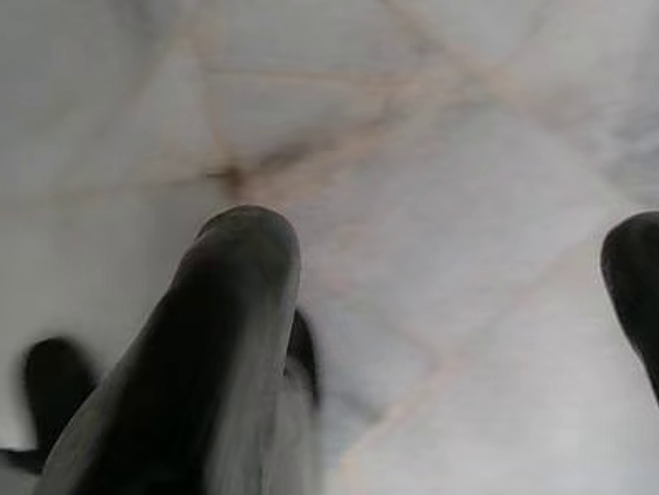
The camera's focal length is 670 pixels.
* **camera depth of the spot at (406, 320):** 617 mm.
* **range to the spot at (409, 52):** 606 mm.
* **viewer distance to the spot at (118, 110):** 631 mm.
